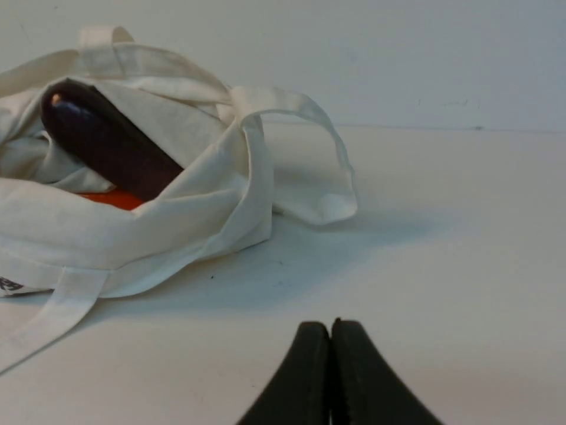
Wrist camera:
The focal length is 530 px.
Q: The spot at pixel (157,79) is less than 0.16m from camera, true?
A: no
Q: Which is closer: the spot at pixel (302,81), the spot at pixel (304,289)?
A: the spot at pixel (304,289)
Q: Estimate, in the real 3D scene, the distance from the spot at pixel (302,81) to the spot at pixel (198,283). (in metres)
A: 0.272m
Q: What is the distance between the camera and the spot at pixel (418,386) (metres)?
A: 0.282m
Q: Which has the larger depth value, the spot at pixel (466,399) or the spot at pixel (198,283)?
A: the spot at pixel (198,283)
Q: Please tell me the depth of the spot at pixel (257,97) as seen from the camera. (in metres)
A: 0.311m
